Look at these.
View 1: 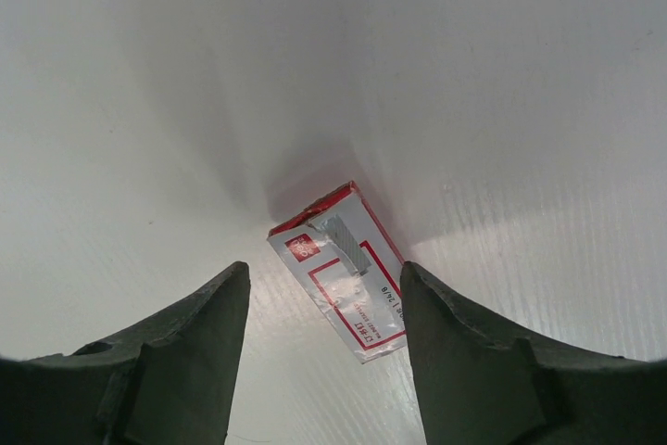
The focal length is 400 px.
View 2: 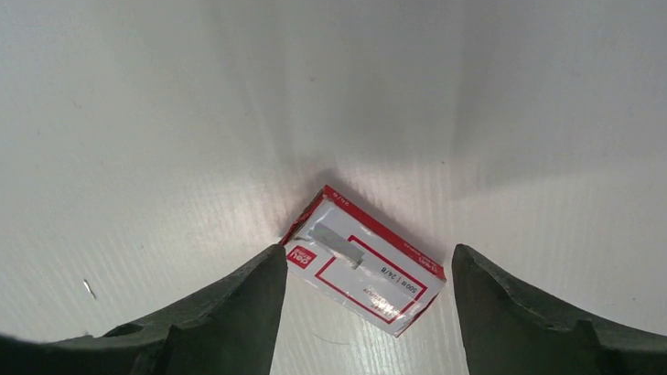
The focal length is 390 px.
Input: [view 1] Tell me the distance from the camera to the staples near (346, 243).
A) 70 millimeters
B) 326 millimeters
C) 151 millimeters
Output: C
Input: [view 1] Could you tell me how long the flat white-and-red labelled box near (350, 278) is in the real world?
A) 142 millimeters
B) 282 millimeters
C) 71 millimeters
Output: C
